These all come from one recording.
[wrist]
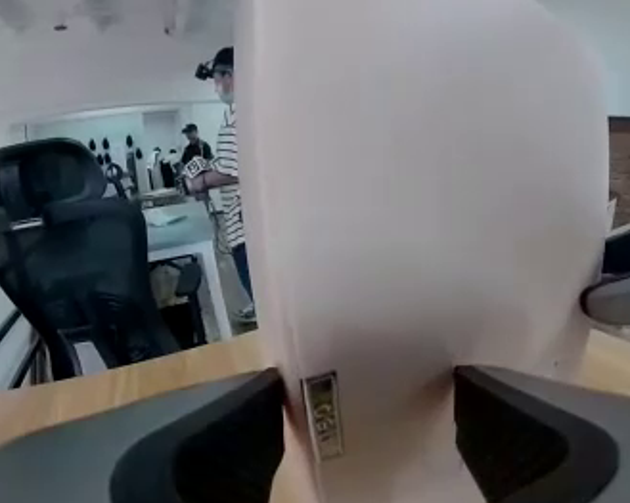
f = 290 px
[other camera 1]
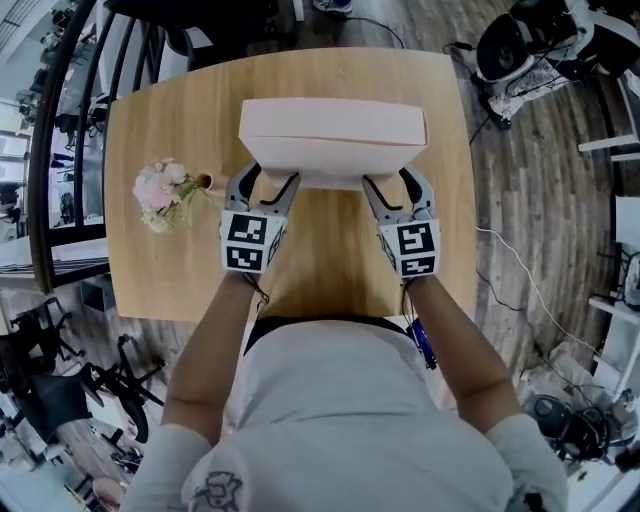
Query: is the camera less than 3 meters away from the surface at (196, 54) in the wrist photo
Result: no
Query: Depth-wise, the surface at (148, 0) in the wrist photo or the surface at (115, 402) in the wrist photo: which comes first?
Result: the surface at (115, 402) in the wrist photo
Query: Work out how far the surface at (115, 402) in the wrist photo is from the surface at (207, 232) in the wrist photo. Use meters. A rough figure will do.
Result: roughly 1.0 meters
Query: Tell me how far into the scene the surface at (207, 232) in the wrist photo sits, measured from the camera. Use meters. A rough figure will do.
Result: roughly 1.3 meters
